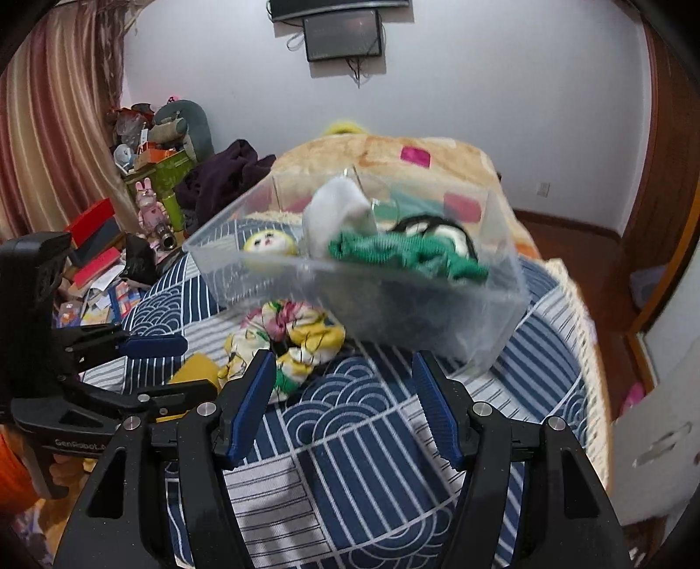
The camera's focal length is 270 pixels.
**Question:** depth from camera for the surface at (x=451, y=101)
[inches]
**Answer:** Its depth is about 43.3 inches.

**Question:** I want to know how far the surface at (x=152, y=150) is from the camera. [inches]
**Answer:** The camera is 44.2 inches from the surface at (x=152, y=150).

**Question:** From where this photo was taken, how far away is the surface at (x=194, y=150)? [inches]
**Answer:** Roughly 52.9 inches from the viewpoint.

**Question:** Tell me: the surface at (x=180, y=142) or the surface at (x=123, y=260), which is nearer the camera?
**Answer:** The surface at (x=123, y=260), by the look of it.

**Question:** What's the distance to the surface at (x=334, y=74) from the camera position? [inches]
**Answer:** It's about 44.0 inches away.

